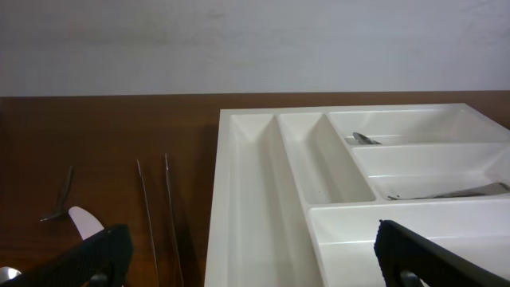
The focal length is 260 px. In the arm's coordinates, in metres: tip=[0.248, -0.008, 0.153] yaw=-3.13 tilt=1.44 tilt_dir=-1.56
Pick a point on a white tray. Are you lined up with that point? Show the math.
White tray: pixel (282, 241)
Where the gripper would land if it went straight down: below the picture
Error right in the picture ≈ 0.031 m
Error up in the picture ≈ 0.114 m
Picture right, in the arm's axes = (cos(yaw), sin(yaw)) = (cos(-3.13), sin(-3.13)) = (-1.000, -0.012)
Picture up, in the arm's axes = (-sin(yaw), cos(yaw)) = (0.012, -1.000)
Move = error right × picture right + error up × picture up = 0.031 × (-1.000, -0.012) + 0.114 × (0.012, -1.000) = (-0.030, -0.114) m
Goal = tip + move = (0.248, -0.008) + (-0.030, -0.114) = (0.218, -0.122) m
Distance to move = √((-0.030)² + (-0.114)²) = 0.118 m
Lined up (within 0.02 m)? 0.118 ≥ 0.02, so no
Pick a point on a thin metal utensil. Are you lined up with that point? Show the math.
Thin metal utensil: pixel (137, 159)
Where the gripper would land if it went straight down: below the picture
Error right in the picture ≈ -0.180 m
Error up in the picture ≈ 0.258 m
Picture right, in the arm's axes = (cos(yaw), sin(yaw)) = (cos(-3.13), sin(-3.13)) = (-1.000, -0.012)
Picture up, in the arm's axes = (-sin(yaw), cos(yaw)) = (0.012, -1.000)
Move = error right × picture right + error up × picture up = -0.180 × (-1.000, -0.012) + 0.258 × (0.012, -1.000) = (0.183, -0.256) m
Goal = tip + move = (0.248, -0.008) + (0.183, -0.256) = (0.431, -0.264) m
Distance to move = √(0.183² + (-0.256)²) = 0.315 m
Lined up (within 0.02 m)? 0.315 ≥ 0.02, so no
